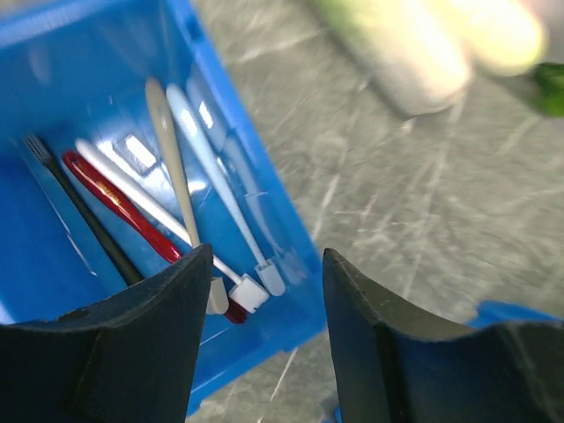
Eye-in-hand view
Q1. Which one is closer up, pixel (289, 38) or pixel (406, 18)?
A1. pixel (406, 18)

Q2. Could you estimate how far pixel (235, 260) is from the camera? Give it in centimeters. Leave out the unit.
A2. 28.6

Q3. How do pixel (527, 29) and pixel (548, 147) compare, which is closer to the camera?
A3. pixel (527, 29)

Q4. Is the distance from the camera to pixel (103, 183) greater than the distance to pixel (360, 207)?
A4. no

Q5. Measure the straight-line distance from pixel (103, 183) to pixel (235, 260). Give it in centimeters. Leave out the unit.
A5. 11.6

